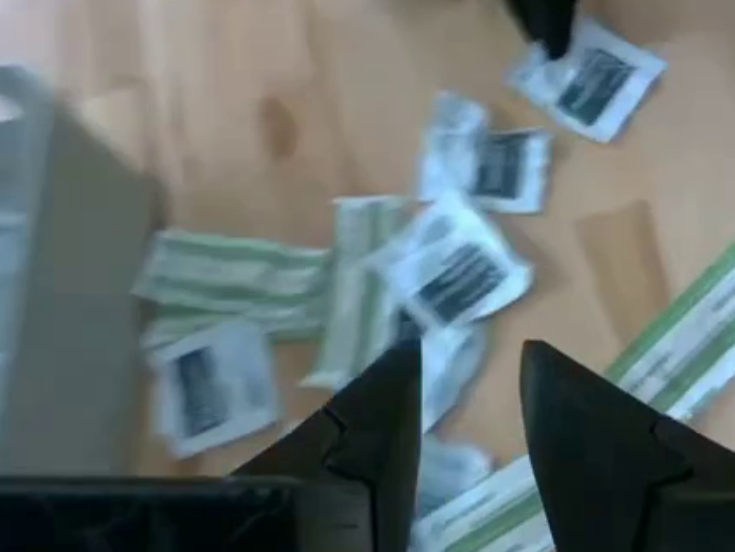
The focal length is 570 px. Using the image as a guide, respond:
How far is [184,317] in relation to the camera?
26.9 centimetres

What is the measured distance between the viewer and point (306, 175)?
27.3 cm

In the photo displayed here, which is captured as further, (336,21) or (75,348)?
(336,21)

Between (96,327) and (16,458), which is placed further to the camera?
(96,327)

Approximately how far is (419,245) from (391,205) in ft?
0.079

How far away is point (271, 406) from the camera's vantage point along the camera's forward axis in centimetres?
24.5

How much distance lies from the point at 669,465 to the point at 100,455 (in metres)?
0.243

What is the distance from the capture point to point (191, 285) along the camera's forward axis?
0.885 feet

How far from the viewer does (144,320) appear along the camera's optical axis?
274 millimetres

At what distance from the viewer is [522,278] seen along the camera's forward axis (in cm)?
22.7

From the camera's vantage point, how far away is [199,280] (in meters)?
0.270

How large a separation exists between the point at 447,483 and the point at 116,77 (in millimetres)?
273

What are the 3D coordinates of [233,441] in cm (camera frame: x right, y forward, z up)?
(-5.7, 24.7, -7.0)

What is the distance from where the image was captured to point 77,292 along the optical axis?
247 mm

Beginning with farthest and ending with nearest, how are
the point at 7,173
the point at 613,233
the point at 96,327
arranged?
the point at 7,173 > the point at 96,327 > the point at 613,233

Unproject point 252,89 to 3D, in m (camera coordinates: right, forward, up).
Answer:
(-0.058, 0.295, 0.095)

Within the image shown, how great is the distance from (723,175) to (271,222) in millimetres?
199

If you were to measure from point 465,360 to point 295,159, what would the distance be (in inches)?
5.00

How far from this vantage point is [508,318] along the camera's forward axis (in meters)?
0.229

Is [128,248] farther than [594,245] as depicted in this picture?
Yes

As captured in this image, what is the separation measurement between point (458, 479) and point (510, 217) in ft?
0.361

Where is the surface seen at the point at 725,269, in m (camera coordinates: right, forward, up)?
(0.141, 0.210, 0.002)

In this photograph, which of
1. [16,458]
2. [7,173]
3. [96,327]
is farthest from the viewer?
[7,173]
